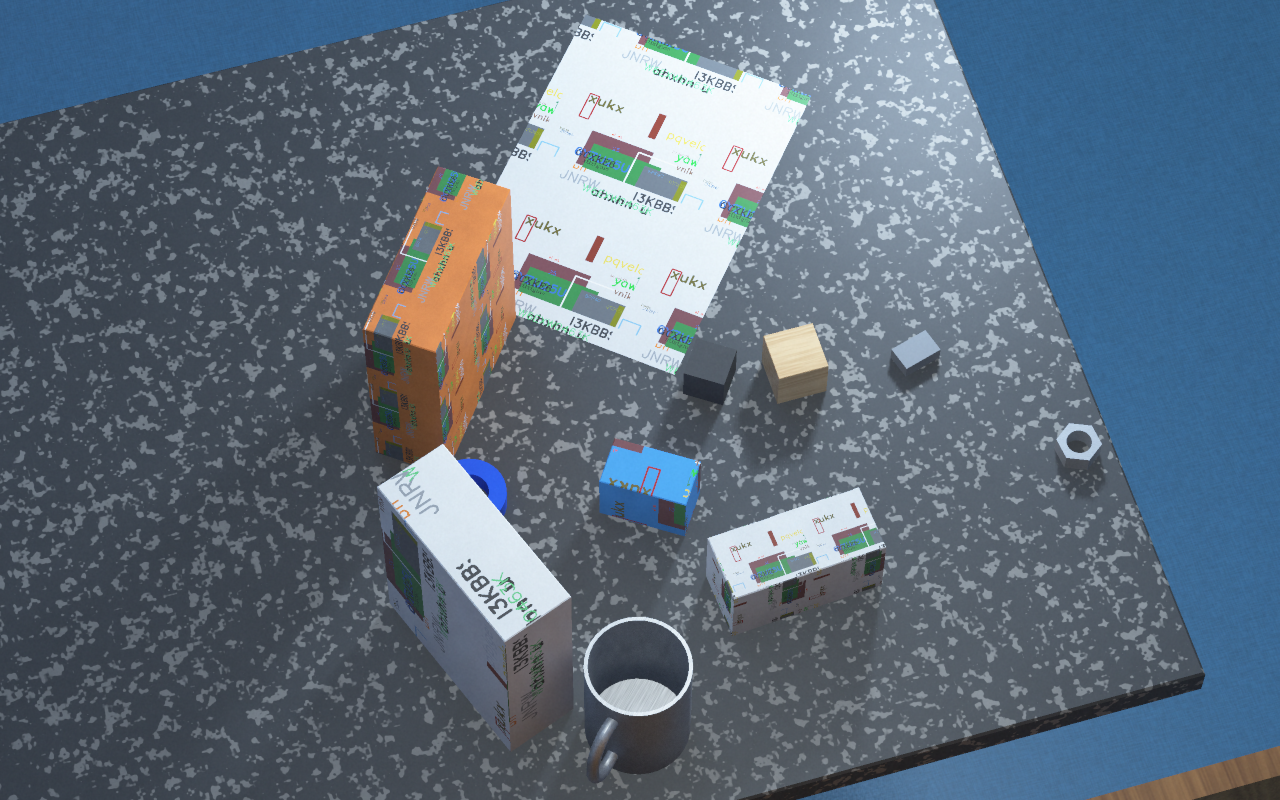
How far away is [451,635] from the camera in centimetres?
312.7

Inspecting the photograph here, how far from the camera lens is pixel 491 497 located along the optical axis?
3264mm

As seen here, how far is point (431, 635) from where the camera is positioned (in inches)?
125.25

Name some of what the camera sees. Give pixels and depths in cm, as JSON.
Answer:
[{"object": "block", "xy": [915, 353], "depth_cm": 333.7}]

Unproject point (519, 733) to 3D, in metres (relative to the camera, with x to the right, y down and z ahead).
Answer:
(-0.094, 0.259, 3.159)

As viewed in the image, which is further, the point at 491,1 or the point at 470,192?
the point at 491,1

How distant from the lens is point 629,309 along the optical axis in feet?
11.06

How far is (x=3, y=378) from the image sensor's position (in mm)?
3336

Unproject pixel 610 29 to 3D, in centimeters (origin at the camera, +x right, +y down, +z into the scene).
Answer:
(-2.5, -31.9, 350.5)

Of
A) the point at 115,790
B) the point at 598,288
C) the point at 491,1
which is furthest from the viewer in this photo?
the point at 491,1

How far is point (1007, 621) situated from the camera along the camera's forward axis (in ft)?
10.61

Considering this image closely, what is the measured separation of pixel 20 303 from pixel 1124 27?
1.66 meters

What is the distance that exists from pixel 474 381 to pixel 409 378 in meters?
0.12

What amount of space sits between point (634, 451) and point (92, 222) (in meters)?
0.52

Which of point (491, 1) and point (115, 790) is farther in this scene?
point (491, 1)

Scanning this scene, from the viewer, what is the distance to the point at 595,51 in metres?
3.49

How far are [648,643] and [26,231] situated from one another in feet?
2.19

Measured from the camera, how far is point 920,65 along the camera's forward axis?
3489 mm
